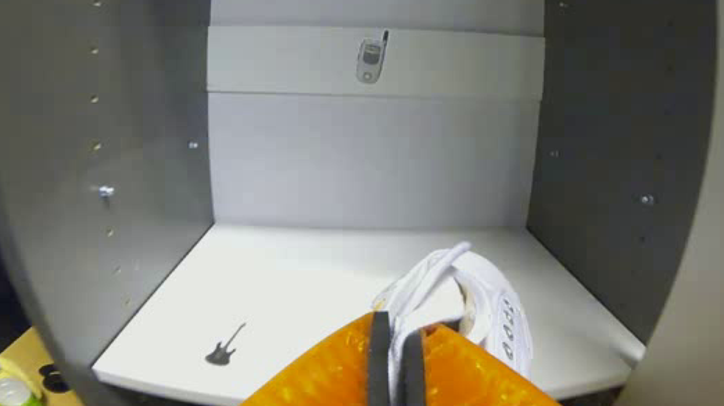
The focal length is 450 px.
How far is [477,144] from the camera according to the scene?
431mm

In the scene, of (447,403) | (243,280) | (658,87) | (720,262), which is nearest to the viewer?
(447,403)

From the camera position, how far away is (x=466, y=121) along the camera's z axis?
42.2 centimetres

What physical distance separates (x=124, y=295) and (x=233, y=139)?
0.22 m

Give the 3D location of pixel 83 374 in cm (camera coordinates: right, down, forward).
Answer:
(-15.8, 12.1, 20.6)

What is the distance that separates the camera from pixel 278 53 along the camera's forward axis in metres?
0.40

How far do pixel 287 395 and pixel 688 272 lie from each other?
0.20 metres

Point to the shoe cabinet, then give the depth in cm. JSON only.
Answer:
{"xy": [373, 132], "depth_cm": 42.6}

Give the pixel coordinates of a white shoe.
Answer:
(470, 297)

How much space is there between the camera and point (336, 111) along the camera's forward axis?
41.8 centimetres

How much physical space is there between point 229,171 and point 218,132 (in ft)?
0.15

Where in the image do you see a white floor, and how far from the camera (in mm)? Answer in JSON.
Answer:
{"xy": [278, 312], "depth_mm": 299}

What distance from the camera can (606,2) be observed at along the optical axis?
0.872 ft

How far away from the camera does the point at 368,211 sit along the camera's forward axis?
0.46 m

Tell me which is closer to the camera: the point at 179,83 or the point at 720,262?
the point at 720,262

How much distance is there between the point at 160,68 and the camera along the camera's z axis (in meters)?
0.31

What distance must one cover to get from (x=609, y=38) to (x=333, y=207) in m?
0.31

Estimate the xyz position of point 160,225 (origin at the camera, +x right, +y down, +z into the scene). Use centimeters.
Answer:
(-15.7, 2.5, 33.2)

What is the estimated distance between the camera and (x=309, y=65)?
401 mm

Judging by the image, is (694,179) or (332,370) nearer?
(332,370)
